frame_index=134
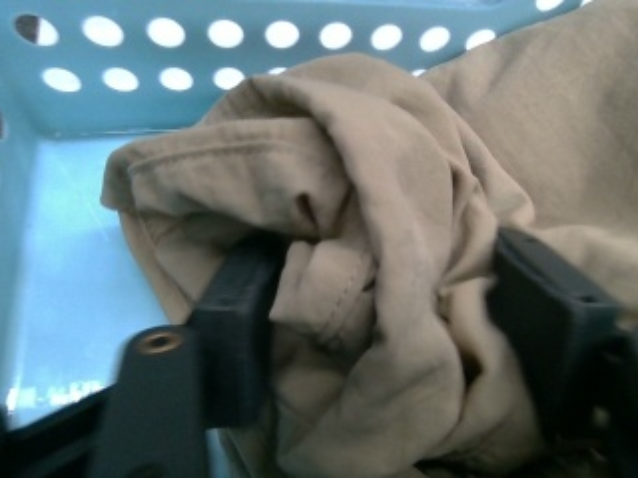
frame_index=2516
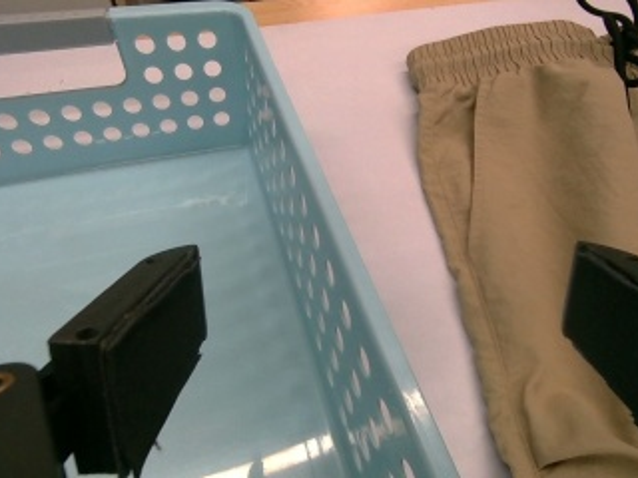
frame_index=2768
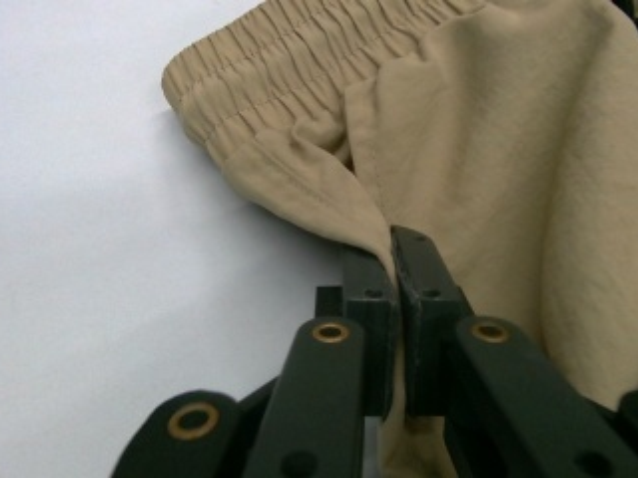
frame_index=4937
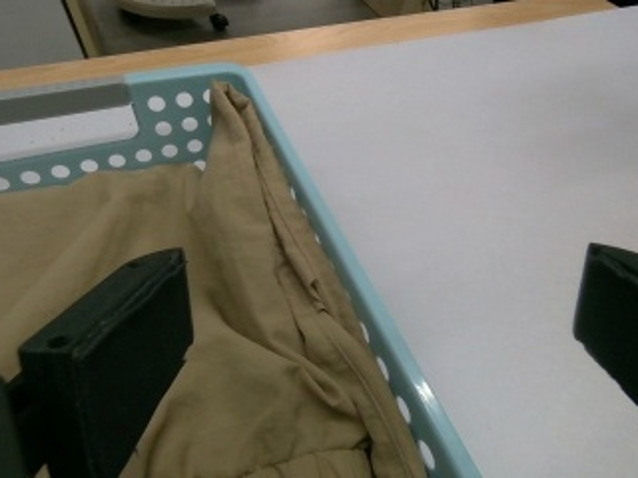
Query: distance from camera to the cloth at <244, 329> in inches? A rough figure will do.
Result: 6in
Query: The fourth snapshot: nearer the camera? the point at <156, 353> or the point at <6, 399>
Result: the point at <6, 399>
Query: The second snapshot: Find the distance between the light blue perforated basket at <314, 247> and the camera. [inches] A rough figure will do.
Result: 6in
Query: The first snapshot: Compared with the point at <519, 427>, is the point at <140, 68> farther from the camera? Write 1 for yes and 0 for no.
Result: 1
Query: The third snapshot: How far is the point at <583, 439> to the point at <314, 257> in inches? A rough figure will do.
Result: 3in
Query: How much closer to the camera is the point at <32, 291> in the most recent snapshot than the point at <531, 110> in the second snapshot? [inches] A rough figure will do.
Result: 4in
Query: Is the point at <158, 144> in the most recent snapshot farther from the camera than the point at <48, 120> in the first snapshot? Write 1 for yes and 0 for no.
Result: 1
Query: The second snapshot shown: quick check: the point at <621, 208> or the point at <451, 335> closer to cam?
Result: the point at <451, 335>
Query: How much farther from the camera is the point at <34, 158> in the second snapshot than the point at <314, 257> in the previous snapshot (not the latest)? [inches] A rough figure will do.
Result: 5in
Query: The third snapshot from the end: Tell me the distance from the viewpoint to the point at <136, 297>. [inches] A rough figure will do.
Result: 3in
